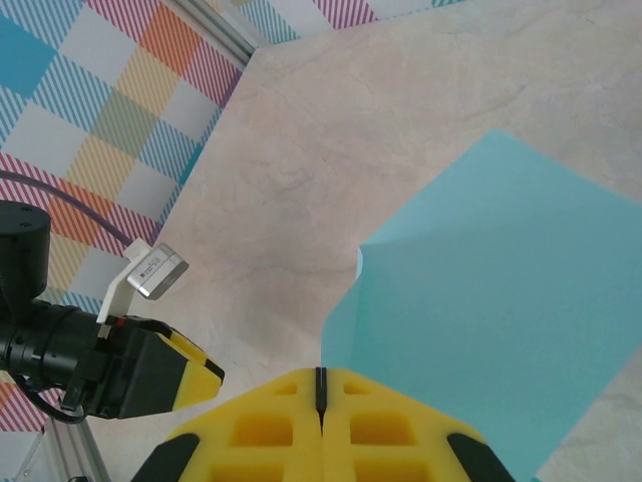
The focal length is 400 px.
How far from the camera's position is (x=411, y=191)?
1.244 ft

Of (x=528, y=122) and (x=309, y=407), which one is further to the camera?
(x=528, y=122)

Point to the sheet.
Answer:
(502, 301)

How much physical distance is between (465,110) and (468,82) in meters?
0.033

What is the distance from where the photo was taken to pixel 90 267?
2.292ft

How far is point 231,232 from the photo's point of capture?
0.554 metres

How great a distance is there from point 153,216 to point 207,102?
0.245 metres

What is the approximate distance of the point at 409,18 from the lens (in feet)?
1.575

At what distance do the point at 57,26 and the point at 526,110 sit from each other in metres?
0.663

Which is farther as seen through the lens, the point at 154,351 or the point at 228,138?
the point at 228,138

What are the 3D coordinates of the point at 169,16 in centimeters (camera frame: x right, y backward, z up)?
(-26.0, -69.1, 39.9)

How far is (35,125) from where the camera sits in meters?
0.601

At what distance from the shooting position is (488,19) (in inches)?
15.71

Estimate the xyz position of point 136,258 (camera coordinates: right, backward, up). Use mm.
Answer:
(-145, -318, -13)

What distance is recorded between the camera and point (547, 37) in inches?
13.67

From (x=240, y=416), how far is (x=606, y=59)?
0.380 meters

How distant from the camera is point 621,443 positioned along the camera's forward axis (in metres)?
0.220

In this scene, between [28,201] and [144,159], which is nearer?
[28,201]
